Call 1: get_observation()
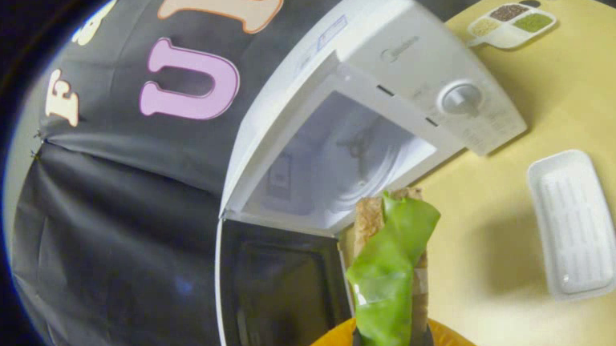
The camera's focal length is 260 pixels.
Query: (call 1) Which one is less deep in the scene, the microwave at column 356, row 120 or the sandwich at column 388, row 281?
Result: sandwich
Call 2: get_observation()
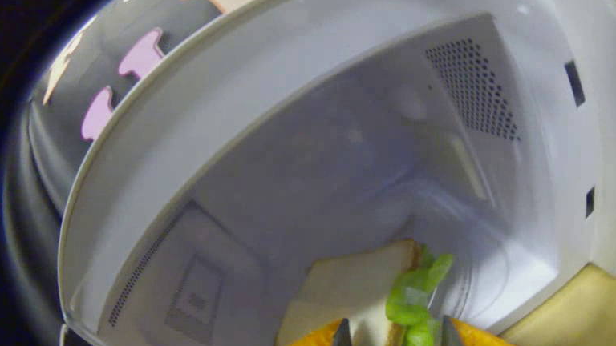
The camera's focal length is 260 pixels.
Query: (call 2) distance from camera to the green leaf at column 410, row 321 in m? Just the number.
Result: 0.109
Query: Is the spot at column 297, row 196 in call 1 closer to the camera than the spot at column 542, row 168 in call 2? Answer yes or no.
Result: No
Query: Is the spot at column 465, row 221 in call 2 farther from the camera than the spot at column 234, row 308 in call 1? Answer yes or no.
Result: No
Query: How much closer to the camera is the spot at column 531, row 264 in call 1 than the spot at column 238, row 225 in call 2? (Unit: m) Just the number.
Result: 0.192
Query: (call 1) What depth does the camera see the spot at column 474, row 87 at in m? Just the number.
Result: 0.195
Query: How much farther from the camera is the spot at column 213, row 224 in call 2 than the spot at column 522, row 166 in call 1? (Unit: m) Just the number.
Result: 0.125
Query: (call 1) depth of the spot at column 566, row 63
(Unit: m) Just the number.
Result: 0.193
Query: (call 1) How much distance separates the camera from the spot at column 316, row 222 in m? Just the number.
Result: 0.478
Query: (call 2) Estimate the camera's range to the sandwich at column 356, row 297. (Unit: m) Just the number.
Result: 0.151
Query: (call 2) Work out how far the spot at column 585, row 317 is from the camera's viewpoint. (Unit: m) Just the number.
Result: 0.067
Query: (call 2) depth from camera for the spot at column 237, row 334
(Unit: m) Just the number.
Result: 0.219
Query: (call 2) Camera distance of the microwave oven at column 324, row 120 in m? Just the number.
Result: 0.372
